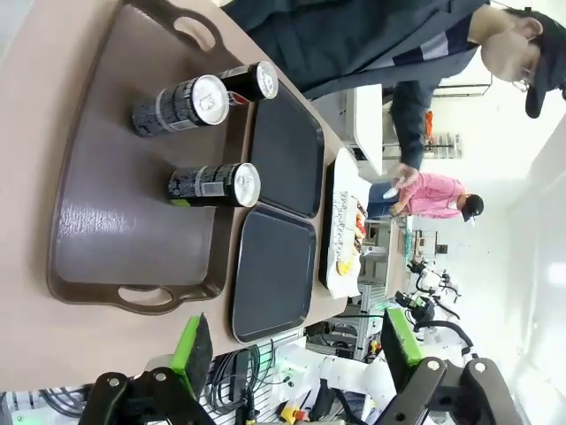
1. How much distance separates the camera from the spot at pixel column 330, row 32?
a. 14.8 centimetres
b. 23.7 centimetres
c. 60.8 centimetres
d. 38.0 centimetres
c
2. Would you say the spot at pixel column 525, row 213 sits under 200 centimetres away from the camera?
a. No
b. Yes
a
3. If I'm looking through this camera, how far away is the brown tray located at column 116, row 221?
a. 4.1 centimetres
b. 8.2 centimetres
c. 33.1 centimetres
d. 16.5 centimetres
c
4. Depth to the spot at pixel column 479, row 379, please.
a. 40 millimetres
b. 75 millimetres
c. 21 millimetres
b
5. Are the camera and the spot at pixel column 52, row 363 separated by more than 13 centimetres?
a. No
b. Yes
b
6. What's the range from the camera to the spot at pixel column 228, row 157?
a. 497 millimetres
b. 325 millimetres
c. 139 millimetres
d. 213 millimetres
a
